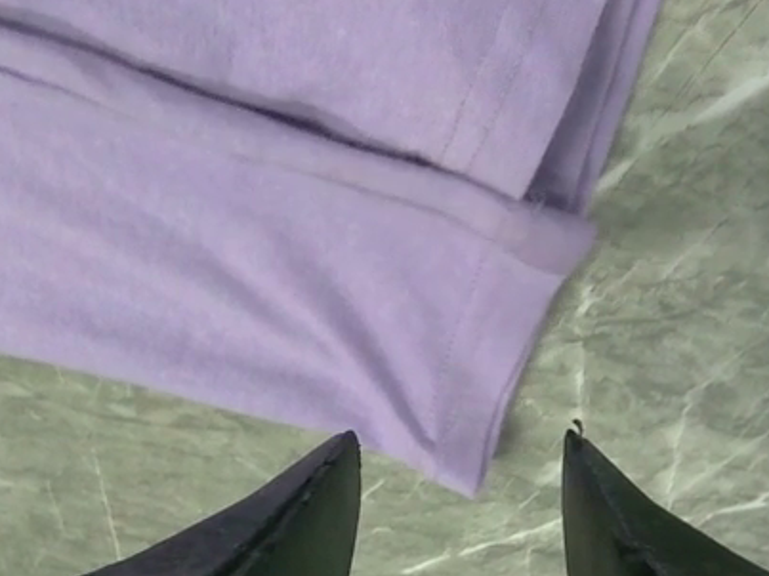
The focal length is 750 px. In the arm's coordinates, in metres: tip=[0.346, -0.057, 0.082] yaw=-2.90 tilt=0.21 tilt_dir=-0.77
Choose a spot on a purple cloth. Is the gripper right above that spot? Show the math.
Purple cloth: pixel (77, 210)
Where the gripper would land: (491, 281)
Offset right in the image ≈ -0.116 m
Offset up in the image ≈ 0.010 m
Image right, in the arm's axes = (cos(yaw), sin(yaw)) = (cos(-2.90), sin(-2.90)) = (-0.971, -0.239)
Image up, in the arm's axes = (-sin(yaw), cos(yaw)) = (0.239, -0.971)
Move = offset right × image right + offset up × image up = -0.116 × (-0.971, -0.239) + 0.010 × (0.239, -0.971) = (0.115, 0.018) m
Goal = tip + move = (0.346, -0.057) + (0.115, 0.018) = (0.461, -0.039) m
Length of the move = √(0.115² + 0.018²) = 0.116 m
Lined up (within 0.02 m)? 0.116 ≥ 0.02, so no
